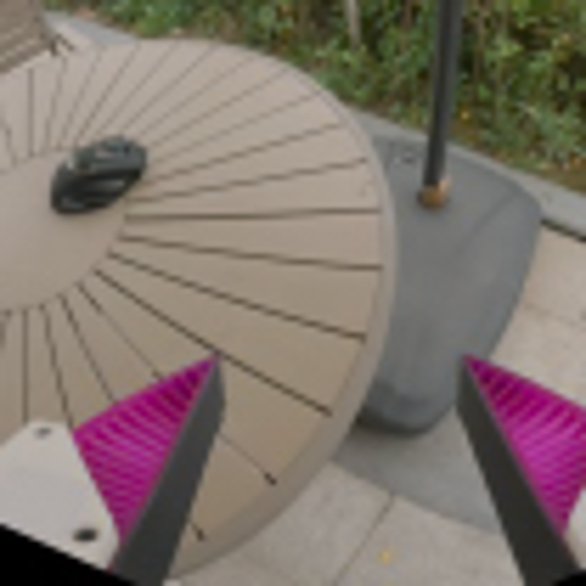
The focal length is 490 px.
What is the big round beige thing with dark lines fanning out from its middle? Table
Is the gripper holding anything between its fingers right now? No, nothing
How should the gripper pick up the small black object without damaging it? Grip its sides gently
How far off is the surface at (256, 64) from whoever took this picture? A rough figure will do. The surface at (256, 64) sits about 66 cm away.
